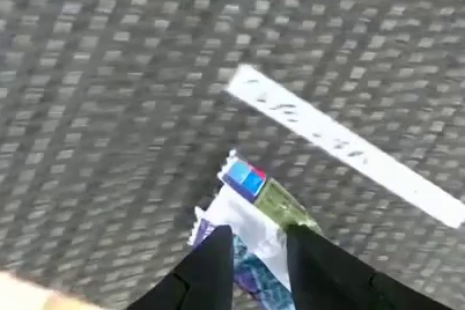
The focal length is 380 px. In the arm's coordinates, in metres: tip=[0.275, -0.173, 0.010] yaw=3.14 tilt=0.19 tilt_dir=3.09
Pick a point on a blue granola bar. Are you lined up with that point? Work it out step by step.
Blue granola bar: pixel (248, 261)
Where the gripper would land: (254, 230)
Offset right in the image: about -0.002 m
Offset up in the image: about -0.011 m
Image right, in the arm's axes = (cos(yaw), sin(yaw)) = (cos(3.14), sin(3.14)) = (-1.000, 0.002)
Image up, in the arm's axes = (-sin(yaw), cos(yaw)) = (-0.002, -1.000)
Move = offset right * image right + offset up * image up = -0.002 * (-1.000, 0.002) + (-0.011) * (-0.002, -1.000) = (0.002, 0.011) m
New position = tip + move = (0.275, -0.173) + (0.002, 0.011) = (0.277, -0.162) m
Distance to move = sqrt(0.002^2 + 0.011^2) = 0.011 m
Lined up (within 0.02 m)? 0.011 < 0.02, so yes
